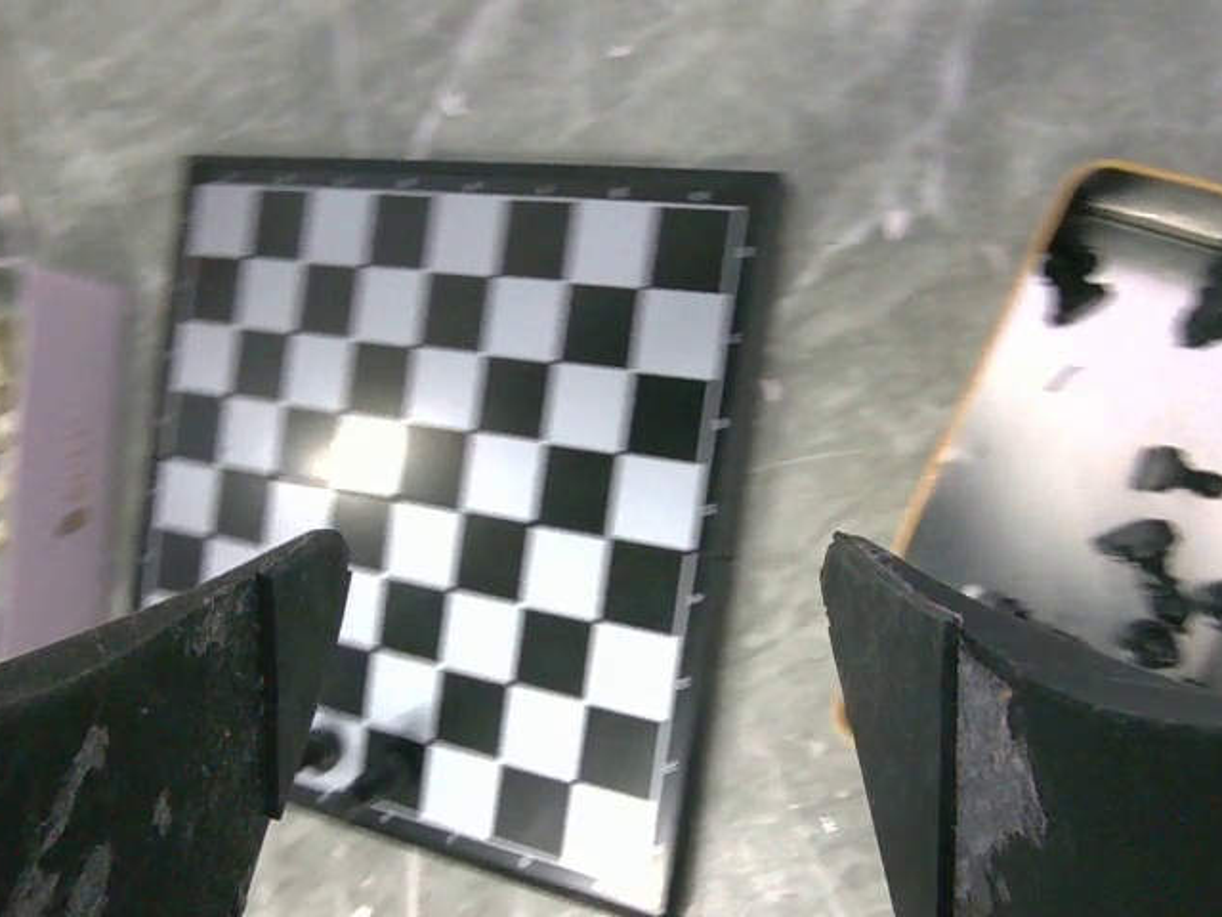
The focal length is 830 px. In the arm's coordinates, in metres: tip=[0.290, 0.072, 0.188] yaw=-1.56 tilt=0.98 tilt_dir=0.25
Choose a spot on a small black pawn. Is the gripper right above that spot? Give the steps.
Small black pawn: at (1163, 472)
Spot straight below the gripper: (755, 532)
Error right in the picture ≈ 0.136 m
Error up in the picture ≈ 0.021 m
Picture right, in the arm's axes = (cos(yaw), sin(yaw)) = (cos(-1.56), sin(-1.56)) = (0.011, -1.000)
Picture up, in the arm's axes = (-sin(yaw), cos(yaw)) = (1.000, 0.011)
Move = error right × picture right + error up × picture up = 0.136 × (0.011, -1.000) + 0.021 × (1.000, 0.011) = (0.022, -0.136) m
New position = tip + move = (0.290, 0.072) + (0.022, -0.136) = (0.312, -0.064) m
Distance to move = √(0.022² + (-0.136)²) = 0.138 m
Lined up (within 0.02 m)? 0.138 ≥ 0.02, so no
